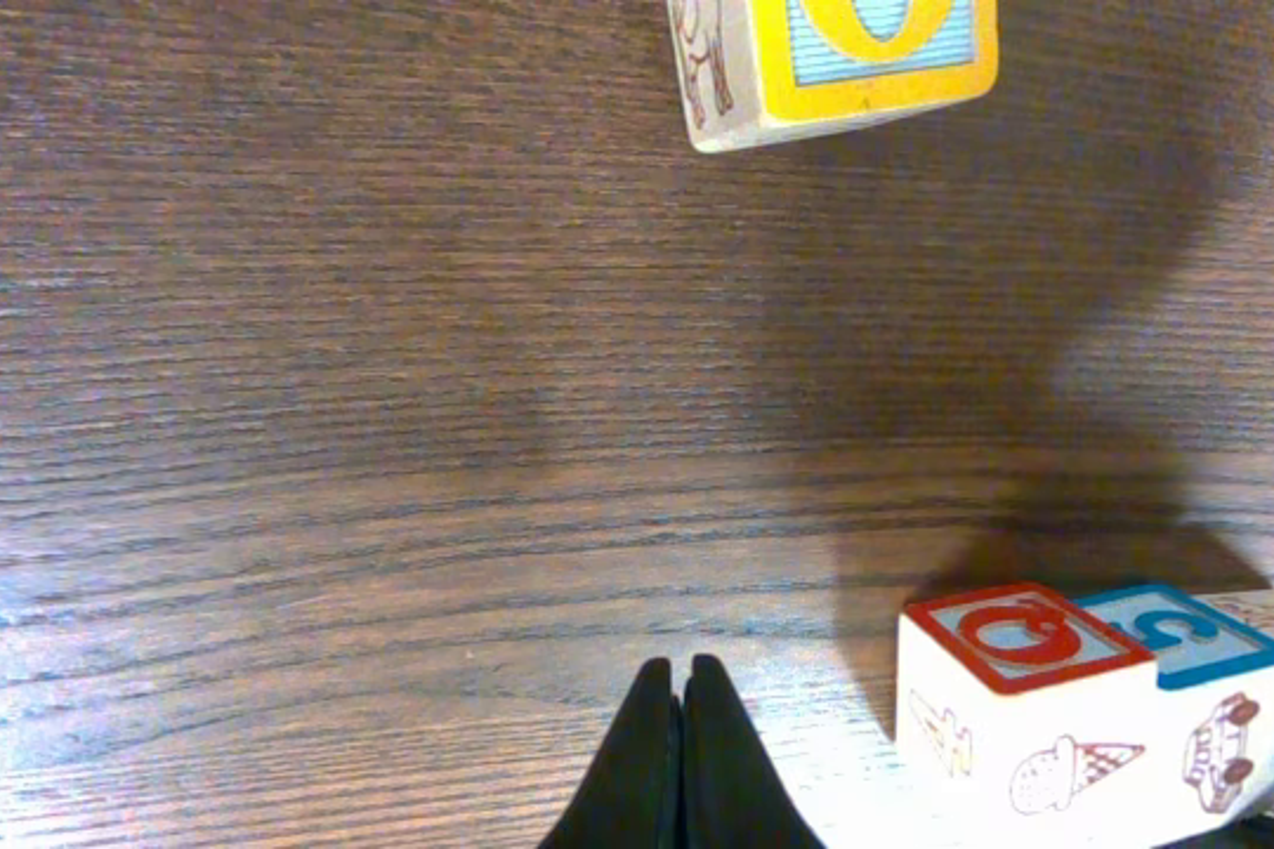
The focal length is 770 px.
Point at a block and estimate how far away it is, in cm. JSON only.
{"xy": [798, 69], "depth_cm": 8.3}
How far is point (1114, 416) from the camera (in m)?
0.143
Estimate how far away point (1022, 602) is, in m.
0.138
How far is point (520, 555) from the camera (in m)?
0.119
